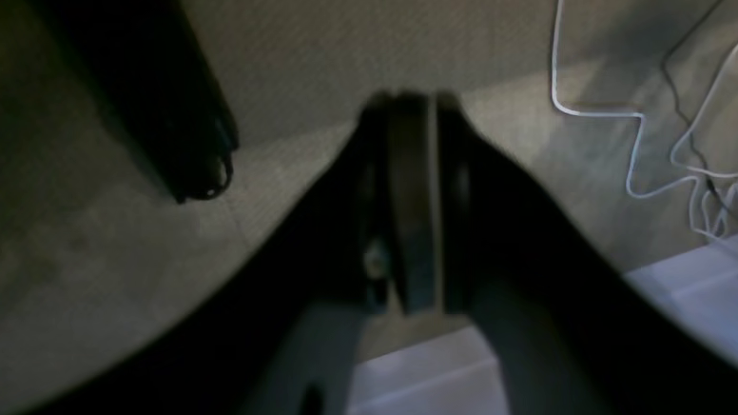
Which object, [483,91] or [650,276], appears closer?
[483,91]

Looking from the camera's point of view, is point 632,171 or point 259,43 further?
point 632,171

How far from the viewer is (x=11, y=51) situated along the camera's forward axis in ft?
1.947

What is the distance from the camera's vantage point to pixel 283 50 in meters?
0.652

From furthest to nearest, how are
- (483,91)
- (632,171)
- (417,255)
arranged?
(632,171)
(483,91)
(417,255)

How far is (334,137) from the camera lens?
0.761 metres

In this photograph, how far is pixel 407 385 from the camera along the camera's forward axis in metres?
1.117

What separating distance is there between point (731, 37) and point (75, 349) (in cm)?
121.7

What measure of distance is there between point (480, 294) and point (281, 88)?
0.635 meters

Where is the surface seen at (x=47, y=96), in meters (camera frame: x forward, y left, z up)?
(0.634, 0.365, 0.129)

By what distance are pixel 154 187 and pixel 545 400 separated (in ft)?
2.452

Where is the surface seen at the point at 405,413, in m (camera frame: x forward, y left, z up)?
(1.083, -0.079, -0.414)

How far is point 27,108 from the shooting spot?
0.638m

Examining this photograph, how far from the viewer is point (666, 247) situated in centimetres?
120.5

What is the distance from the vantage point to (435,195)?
8.8 cm

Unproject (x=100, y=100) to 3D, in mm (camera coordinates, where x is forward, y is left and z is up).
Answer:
(650, 315, 128)

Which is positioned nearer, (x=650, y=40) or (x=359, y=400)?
(x=650, y=40)

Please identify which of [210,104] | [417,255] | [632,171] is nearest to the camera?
[417,255]

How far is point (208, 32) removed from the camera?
61.3cm

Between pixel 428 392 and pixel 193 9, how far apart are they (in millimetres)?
849

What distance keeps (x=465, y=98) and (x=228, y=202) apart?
0.383 m

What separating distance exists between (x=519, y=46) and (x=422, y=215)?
71.7 centimetres

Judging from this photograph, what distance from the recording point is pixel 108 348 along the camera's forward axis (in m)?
0.924
